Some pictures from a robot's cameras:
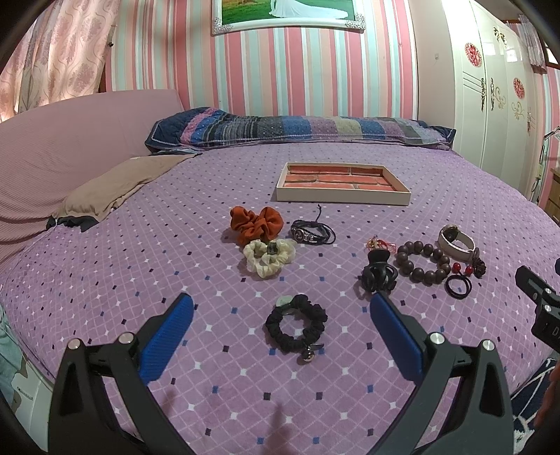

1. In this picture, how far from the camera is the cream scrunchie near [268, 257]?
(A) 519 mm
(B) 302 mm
B
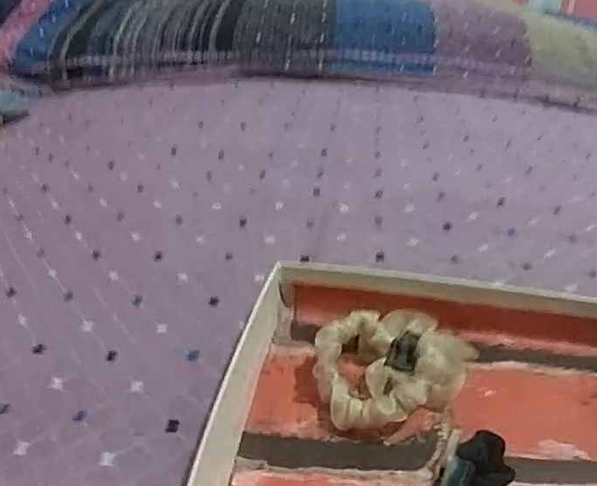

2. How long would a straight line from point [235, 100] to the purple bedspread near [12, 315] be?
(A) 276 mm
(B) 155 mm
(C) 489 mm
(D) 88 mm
C
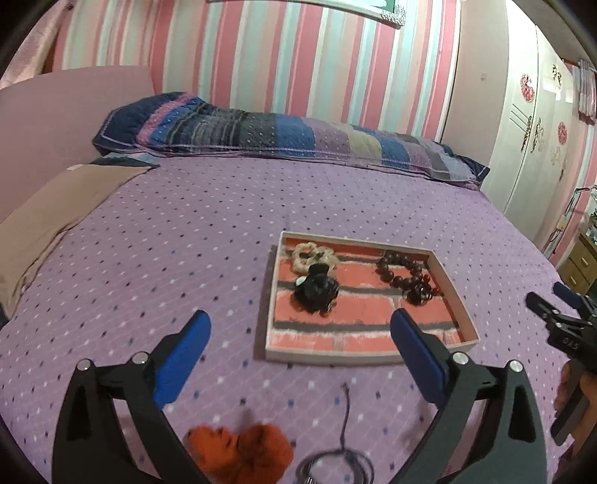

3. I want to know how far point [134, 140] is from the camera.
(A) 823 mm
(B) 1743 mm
A
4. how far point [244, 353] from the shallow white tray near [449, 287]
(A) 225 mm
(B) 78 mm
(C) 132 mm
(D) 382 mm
D
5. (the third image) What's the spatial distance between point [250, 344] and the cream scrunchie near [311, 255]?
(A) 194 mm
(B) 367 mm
A
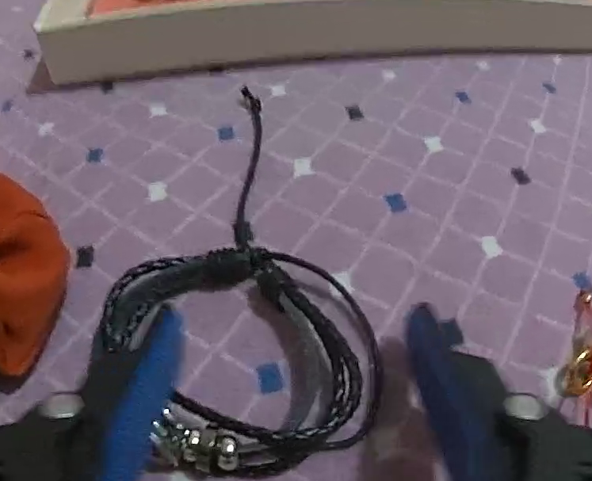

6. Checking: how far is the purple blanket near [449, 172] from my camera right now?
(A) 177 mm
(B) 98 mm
A
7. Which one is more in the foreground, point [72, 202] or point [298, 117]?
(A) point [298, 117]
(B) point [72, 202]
B
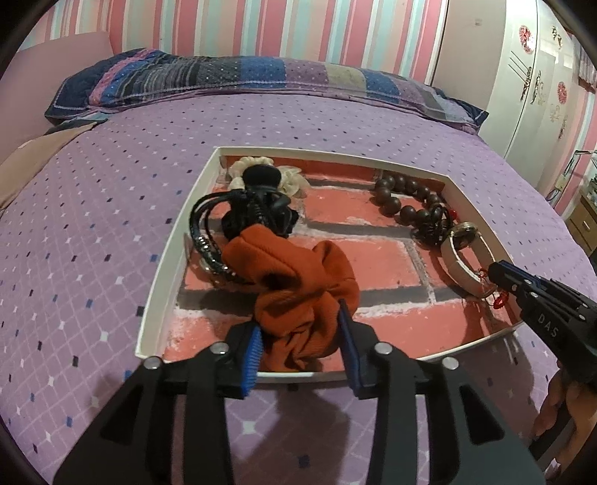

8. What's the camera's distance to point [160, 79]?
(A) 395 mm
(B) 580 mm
B
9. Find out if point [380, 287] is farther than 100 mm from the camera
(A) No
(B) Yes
B
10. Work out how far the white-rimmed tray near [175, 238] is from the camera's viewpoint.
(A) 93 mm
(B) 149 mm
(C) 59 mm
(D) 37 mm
B
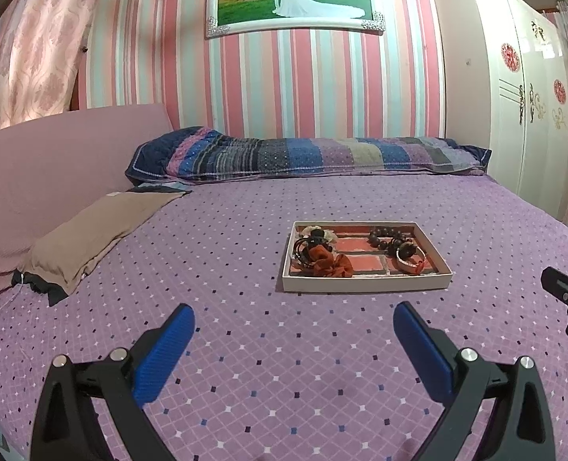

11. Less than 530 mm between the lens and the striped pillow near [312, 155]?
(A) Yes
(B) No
B
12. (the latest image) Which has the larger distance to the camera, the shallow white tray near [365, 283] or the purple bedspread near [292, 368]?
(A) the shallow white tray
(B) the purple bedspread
A
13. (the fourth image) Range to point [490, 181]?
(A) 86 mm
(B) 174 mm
B
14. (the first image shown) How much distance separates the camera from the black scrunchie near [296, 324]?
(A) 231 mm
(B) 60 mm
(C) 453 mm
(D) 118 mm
A
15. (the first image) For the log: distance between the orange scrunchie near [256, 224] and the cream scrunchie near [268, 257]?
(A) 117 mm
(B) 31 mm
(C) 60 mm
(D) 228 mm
C
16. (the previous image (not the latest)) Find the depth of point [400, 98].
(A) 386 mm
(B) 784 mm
B
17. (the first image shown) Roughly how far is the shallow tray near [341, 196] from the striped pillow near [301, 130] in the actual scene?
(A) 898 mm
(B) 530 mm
A
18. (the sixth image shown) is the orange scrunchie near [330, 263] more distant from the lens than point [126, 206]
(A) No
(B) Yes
A
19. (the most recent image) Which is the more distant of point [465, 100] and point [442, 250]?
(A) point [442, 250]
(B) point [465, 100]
B
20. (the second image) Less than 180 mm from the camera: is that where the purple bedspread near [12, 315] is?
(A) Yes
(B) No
B
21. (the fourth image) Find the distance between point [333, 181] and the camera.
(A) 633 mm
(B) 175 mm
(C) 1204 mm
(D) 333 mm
B
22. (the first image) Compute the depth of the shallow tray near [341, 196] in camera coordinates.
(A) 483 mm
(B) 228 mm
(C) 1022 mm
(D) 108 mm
A
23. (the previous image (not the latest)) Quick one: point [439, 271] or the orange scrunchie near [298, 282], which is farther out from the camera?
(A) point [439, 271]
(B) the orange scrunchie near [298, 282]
A
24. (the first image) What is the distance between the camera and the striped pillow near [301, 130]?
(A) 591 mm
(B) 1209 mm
B
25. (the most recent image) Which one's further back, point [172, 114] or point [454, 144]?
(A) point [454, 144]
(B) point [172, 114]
B
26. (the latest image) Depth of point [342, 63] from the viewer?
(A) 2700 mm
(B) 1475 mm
B
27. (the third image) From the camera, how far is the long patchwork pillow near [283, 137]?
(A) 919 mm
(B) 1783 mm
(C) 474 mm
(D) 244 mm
A
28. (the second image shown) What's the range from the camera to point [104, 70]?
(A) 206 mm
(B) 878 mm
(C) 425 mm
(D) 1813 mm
B
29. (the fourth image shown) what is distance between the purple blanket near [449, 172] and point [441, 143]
16 mm
